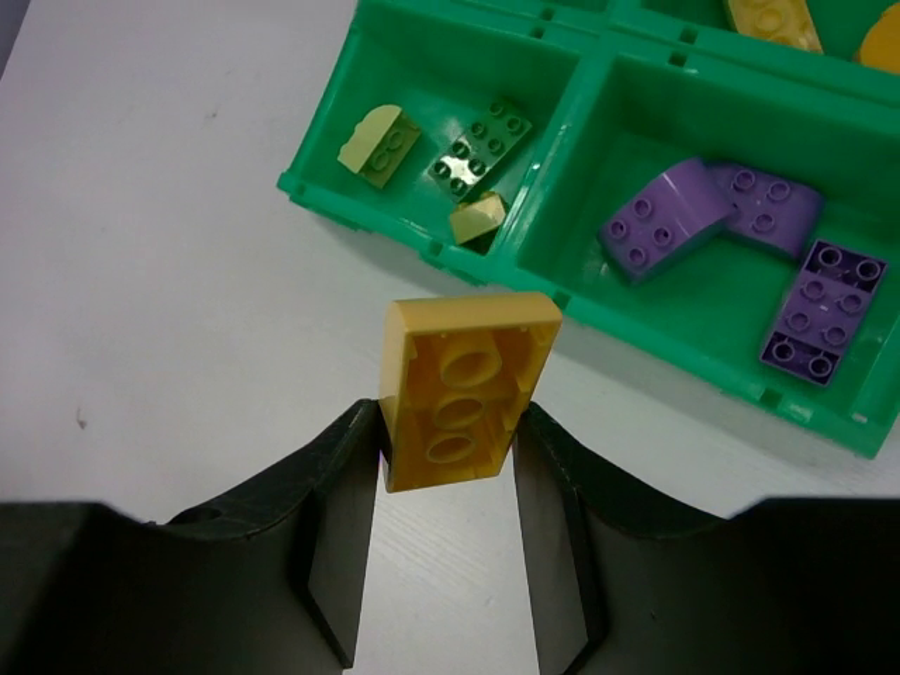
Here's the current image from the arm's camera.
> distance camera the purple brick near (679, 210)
Approximately 0.25 m.
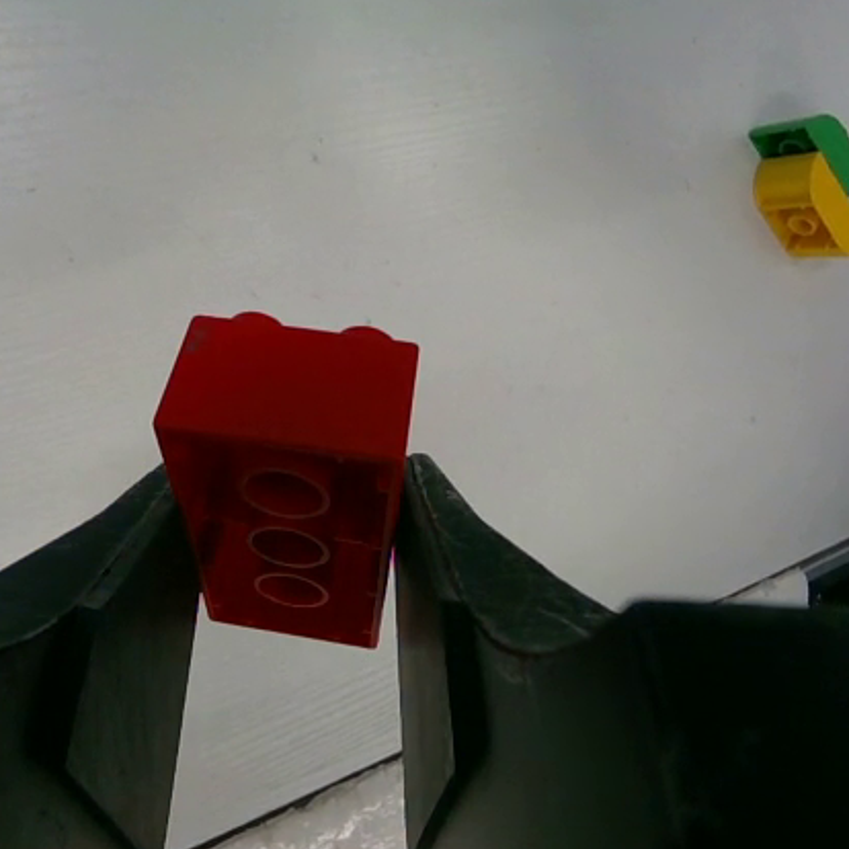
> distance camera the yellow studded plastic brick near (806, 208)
Approximately 0.39 m.
